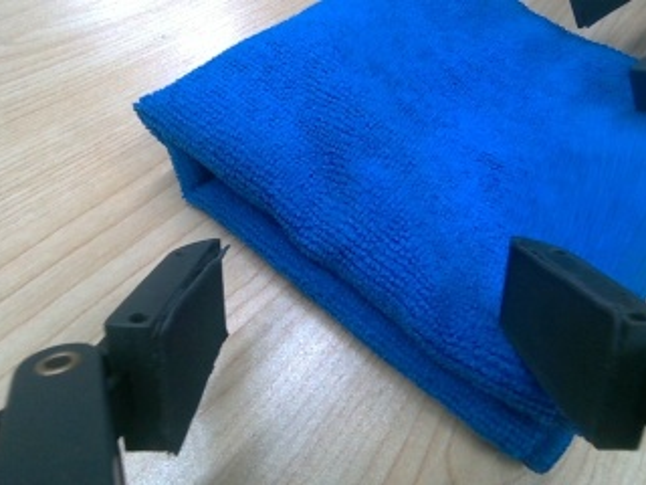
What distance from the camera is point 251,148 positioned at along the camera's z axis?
4.68 inches

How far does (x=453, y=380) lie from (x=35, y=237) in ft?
0.426

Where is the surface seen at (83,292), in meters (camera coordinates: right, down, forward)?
(-0.069, 0.014, 0.125)

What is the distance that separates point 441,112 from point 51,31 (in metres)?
0.172

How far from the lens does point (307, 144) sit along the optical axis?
107 mm

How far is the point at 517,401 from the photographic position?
0.285 ft

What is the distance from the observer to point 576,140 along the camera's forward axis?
141 mm

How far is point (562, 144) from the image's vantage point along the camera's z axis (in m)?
0.140

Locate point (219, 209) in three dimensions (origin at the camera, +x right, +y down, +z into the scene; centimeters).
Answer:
(-3.2, -1.0, 13.5)

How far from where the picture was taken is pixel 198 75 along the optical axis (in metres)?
0.127

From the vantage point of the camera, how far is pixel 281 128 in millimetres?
108

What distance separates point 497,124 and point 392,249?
75 mm

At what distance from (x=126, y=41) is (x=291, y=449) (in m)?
0.177

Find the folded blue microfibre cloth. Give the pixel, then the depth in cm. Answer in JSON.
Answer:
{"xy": [457, 172], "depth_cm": 12.3}

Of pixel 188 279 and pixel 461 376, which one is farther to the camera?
pixel 461 376

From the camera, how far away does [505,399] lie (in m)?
0.088

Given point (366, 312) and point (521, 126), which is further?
point (521, 126)

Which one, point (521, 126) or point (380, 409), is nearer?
point (380, 409)
